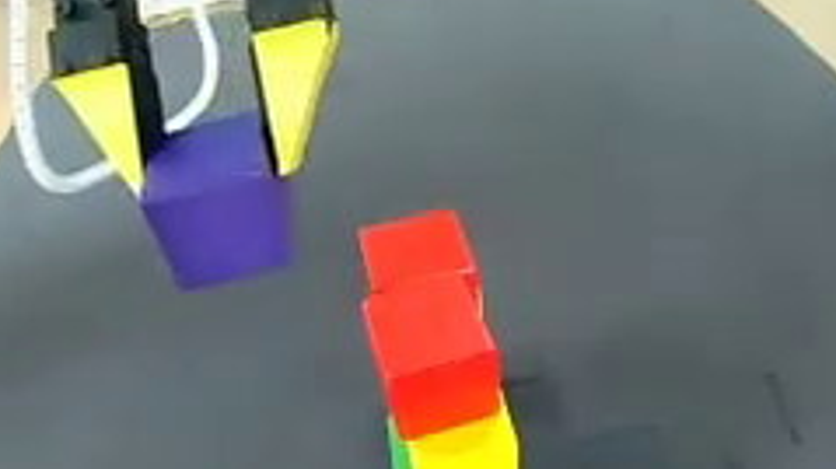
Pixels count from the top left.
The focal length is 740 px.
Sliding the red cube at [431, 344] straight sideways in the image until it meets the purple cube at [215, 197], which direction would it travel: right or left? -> left
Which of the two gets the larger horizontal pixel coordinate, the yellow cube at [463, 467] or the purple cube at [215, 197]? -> the yellow cube
